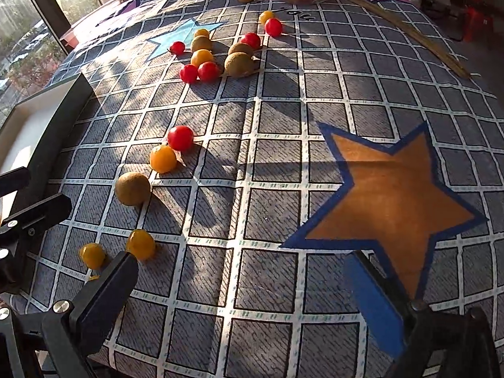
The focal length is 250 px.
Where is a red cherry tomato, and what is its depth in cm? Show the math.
Position in the image: (180, 135)
Edge pixels: (178, 150), (181, 125)
Apparent size = sqrt((181 - 178)^2 + (150 - 125)^2) = 25 px
Physical size ≈ 2.0 cm
Distance = focal length * physical size / apparent size = 250 * 2.0 / 25 = 20.0 cm
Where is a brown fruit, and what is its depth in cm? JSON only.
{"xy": [131, 186], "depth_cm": 16.4}
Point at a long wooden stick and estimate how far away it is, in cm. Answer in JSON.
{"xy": [372, 8], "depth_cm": 27.4}
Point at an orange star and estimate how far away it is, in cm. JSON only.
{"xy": [392, 206], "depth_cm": 14.2}
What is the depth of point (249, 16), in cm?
30.1
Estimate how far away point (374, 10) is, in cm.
27.1
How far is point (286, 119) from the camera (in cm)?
19.3
